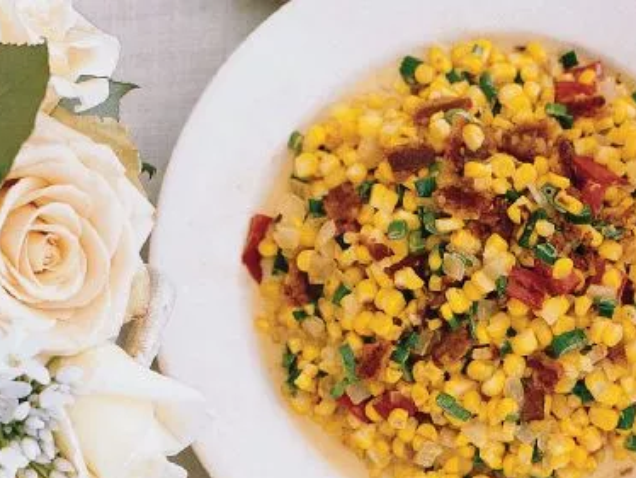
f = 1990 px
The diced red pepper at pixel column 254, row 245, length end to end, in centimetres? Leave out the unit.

2.8

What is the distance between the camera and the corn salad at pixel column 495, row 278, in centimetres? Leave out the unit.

82.5

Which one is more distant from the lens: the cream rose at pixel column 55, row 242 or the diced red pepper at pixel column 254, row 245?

diced red pepper

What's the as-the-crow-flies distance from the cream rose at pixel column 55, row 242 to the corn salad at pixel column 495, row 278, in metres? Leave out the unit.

0.244

